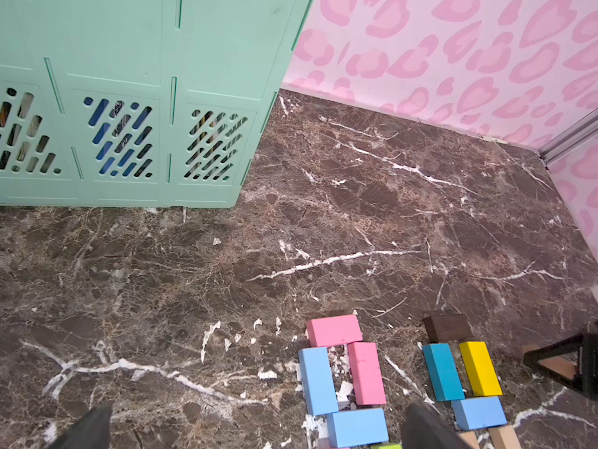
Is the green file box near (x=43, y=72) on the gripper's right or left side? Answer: left
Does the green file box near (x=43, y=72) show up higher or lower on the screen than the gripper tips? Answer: higher
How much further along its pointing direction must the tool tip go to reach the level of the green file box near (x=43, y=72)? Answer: 17 centimeters
